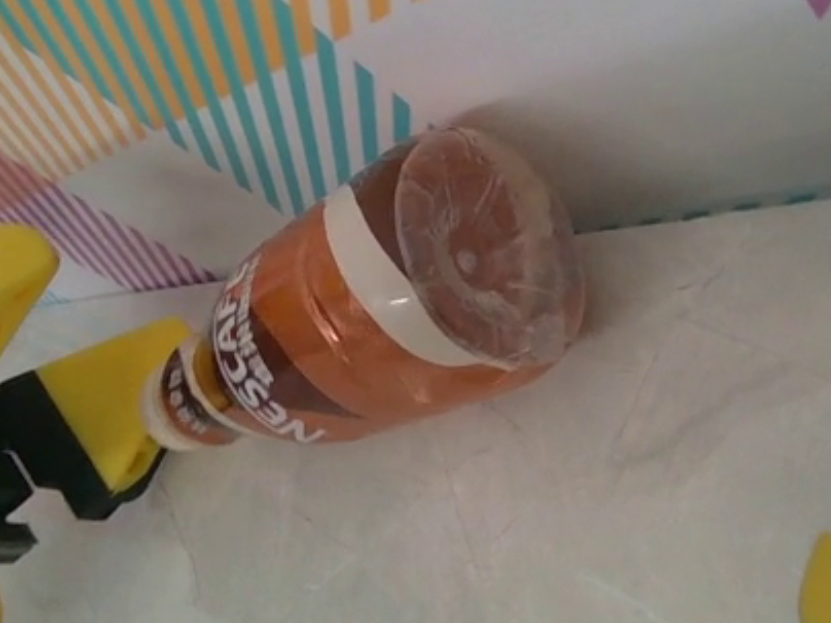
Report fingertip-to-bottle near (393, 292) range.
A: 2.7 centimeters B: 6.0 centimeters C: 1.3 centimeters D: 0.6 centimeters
B

